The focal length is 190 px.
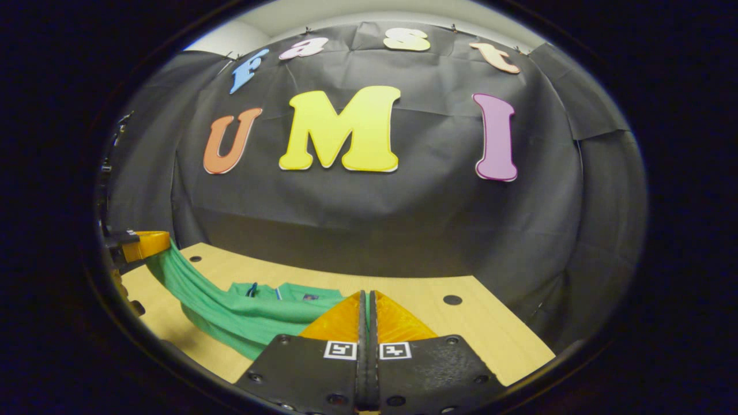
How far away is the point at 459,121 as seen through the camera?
1.374 ft

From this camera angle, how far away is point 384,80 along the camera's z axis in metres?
0.453

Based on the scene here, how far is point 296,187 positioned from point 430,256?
452mm

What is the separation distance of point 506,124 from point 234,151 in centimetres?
91.4

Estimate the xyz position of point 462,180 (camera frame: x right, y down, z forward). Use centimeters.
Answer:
(24.1, -9.5, 43.9)

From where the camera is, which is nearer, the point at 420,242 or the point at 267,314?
the point at 267,314

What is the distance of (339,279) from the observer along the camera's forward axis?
1.697 feet

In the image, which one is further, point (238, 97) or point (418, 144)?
point (238, 97)

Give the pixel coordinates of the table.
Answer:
(490,334)

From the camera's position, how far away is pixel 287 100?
494mm

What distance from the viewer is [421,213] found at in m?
0.473

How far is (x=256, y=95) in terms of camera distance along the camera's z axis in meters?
0.498

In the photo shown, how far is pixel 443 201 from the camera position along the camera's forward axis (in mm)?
459

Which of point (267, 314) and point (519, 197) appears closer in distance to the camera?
point (267, 314)

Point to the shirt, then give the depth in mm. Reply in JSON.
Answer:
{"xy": [243, 317], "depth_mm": 245}

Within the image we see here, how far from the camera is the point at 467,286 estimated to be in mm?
479

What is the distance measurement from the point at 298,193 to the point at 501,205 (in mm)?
595

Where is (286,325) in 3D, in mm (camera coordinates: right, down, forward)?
(-158, 242, 259)

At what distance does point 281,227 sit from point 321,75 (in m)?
0.624
